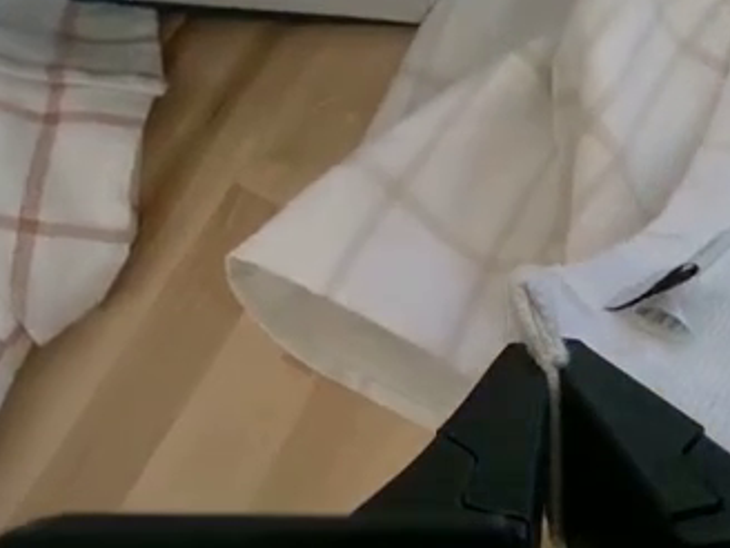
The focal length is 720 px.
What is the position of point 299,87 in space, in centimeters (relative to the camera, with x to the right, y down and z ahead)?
(-3.1, -9.2, 36.1)

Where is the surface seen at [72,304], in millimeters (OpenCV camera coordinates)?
(-127, 13, 335)

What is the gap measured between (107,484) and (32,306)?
8.3cm

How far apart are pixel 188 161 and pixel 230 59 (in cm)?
5.9

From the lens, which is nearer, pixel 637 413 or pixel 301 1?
pixel 637 413

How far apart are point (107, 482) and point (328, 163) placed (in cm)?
16.7

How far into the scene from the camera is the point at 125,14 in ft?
1.280

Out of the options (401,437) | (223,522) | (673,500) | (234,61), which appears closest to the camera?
(223,522)

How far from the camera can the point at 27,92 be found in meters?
0.348

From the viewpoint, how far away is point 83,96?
351 mm

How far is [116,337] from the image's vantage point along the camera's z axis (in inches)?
13.60

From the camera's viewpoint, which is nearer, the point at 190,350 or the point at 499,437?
the point at 499,437

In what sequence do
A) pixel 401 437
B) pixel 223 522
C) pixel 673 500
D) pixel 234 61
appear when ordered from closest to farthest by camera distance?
pixel 223 522 < pixel 673 500 < pixel 401 437 < pixel 234 61

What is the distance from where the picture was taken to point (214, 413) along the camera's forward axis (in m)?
0.317

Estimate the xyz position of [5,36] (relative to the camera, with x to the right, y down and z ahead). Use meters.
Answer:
(-0.169, -0.113, 0.361)

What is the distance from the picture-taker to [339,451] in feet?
0.963

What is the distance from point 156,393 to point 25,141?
0.417 ft

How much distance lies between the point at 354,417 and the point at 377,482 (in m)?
0.027

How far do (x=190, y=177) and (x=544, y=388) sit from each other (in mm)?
302

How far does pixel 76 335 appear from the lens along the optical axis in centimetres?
35.2

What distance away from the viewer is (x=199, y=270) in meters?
0.343

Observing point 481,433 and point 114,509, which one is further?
point 114,509

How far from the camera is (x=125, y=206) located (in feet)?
1.110
